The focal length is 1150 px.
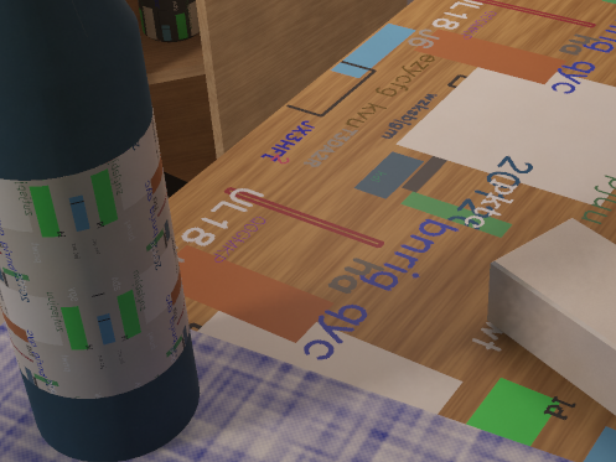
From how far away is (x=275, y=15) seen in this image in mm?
1336

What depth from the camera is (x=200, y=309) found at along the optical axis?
0.574 meters

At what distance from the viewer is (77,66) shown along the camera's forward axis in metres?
0.387

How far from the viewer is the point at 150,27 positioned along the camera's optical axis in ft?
5.155

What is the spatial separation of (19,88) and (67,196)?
0.046 meters

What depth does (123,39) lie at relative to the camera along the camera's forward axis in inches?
15.80

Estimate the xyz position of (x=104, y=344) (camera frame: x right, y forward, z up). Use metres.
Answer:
(-0.081, 0.456, -0.045)

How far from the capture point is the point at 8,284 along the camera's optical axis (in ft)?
1.458

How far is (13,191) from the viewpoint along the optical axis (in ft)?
1.343

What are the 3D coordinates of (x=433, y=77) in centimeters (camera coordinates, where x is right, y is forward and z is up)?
(8.0, 74.1, 9.9)

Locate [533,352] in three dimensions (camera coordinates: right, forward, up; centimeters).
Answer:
(10.5, 53.1, -5.6)

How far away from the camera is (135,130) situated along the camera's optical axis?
1.373 ft

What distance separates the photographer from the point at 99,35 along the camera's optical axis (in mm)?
392
